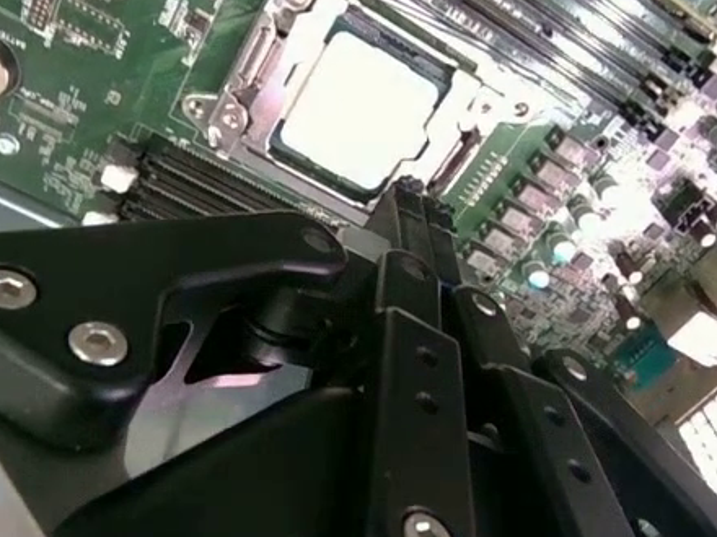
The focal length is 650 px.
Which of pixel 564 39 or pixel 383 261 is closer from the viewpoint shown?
pixel 383 261

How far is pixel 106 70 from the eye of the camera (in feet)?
0.694

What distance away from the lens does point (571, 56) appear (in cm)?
20.6

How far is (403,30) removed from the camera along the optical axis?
0.663 feet

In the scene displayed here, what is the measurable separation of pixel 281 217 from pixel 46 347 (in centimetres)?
5.2

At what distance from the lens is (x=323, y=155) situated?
218 millimetres

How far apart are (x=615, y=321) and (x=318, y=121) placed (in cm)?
14.8

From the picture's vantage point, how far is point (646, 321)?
0.867ft

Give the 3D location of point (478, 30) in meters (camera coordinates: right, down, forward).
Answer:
(0.038, -0.075, 0.202)

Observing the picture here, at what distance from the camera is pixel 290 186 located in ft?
0.760

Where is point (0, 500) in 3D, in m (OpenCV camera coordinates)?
(-0.037, 0.024, 0.066)

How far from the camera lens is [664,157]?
225mm

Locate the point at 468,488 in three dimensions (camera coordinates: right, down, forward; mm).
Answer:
(12, 24, 71)

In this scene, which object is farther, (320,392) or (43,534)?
(320,392)

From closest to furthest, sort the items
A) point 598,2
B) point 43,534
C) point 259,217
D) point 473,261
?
point 43,534, point 259,217, point 598,2, point 473,261

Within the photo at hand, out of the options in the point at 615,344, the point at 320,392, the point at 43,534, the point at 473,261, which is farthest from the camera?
the point at 615,344

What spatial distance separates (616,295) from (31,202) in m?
0.227

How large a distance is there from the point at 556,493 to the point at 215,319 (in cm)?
6.0

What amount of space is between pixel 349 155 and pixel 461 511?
0.538 ft

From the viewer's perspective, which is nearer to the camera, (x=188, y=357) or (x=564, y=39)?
(x=188, y=357)

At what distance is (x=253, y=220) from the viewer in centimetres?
10.8

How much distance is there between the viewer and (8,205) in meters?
0.230

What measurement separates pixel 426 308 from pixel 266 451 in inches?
1.75
